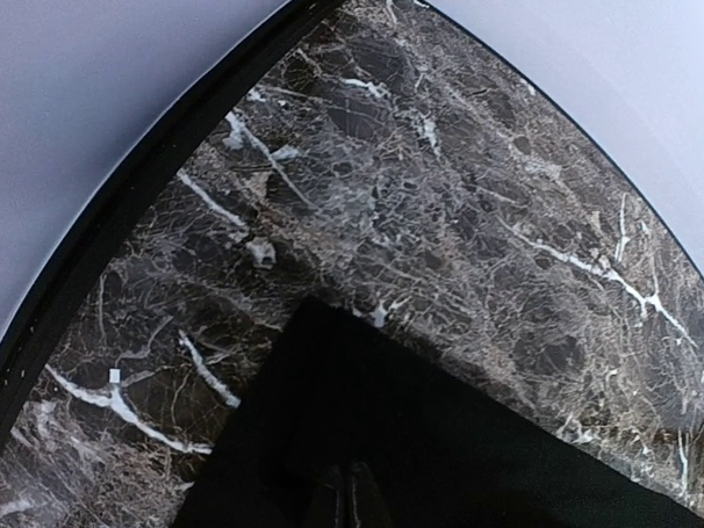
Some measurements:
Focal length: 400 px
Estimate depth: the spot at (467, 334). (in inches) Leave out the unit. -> 8.5
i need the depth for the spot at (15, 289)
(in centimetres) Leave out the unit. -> 16.7
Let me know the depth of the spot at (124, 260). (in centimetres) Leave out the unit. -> 17.0
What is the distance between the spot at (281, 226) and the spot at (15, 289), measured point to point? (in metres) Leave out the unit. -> 0.159
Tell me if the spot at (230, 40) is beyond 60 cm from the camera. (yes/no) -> no
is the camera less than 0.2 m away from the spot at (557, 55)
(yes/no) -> no
